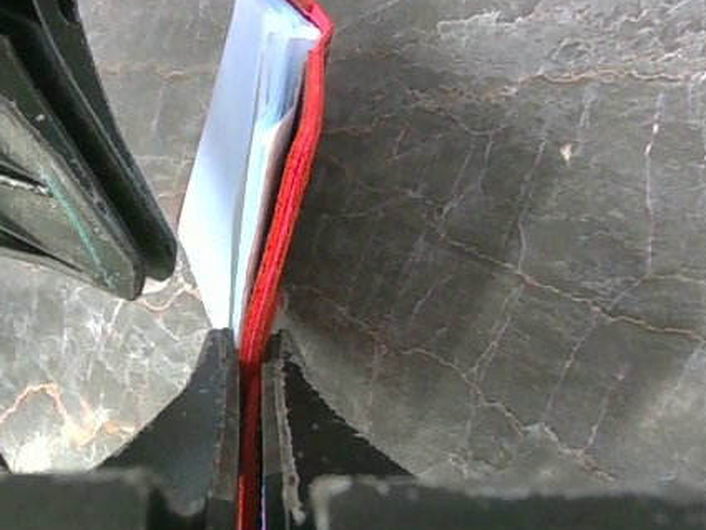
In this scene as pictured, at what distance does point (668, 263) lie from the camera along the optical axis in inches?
6.46

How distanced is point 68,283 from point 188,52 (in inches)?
4.75

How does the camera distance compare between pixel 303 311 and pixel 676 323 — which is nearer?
pixel 676 323

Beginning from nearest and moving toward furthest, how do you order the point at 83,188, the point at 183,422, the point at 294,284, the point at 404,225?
the point at 183,422 < the point at 83,188 < the point at 404,225 < the point at 294,284

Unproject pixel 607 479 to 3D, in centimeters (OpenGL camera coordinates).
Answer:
(5.4, -4.6, -16.2)

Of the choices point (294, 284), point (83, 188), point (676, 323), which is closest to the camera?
point (676, 323)

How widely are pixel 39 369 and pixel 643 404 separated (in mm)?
269

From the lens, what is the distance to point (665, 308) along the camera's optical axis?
162 millimetres

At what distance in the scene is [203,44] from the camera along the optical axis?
11.65 inches

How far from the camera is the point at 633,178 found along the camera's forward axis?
0.173m

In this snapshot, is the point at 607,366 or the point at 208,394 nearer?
the point at 208,394

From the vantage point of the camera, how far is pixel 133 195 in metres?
0.198

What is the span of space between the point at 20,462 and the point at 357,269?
0.210 meters

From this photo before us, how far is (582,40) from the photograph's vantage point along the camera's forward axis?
0.188m

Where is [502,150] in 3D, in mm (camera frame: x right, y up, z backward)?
(39, 30, -195)

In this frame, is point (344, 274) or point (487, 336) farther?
point (344, 274)

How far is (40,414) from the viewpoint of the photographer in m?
0.318

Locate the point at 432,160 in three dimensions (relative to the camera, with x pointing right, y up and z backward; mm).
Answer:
(22, 30, -208)

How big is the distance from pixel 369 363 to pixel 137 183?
3.30 inches

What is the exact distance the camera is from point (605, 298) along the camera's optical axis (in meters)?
0.171

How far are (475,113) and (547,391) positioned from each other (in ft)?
0.254

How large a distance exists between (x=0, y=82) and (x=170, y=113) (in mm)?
131

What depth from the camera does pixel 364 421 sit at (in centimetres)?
20.4
